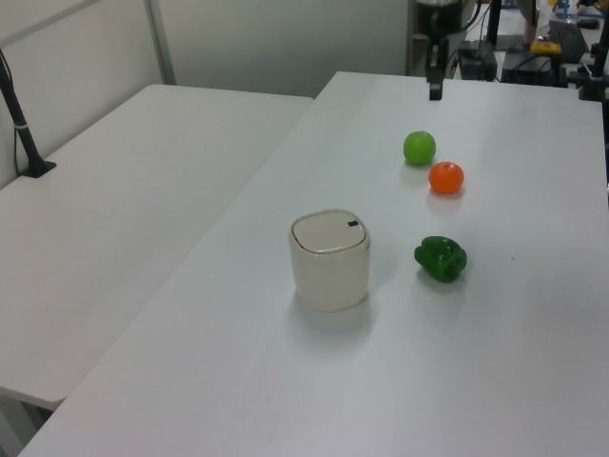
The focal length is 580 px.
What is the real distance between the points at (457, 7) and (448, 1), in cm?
1.8
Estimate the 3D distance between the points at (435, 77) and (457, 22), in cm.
9.8
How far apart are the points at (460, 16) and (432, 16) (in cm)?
4.9
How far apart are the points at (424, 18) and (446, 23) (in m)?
0.036
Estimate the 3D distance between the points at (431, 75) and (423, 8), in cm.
11.1
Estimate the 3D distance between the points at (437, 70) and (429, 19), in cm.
8.4
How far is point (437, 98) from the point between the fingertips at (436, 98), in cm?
1.4
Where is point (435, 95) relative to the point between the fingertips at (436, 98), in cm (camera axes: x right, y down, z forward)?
-0.5, -0.2, -1.6
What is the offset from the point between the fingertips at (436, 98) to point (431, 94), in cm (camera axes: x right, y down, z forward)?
-1.2, -0.3, -1.6
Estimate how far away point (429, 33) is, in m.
0.963
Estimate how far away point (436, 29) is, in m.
0.954
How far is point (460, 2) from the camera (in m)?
0.952
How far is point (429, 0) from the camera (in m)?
0.925
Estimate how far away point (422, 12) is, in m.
0.955
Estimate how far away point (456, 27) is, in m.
0.958
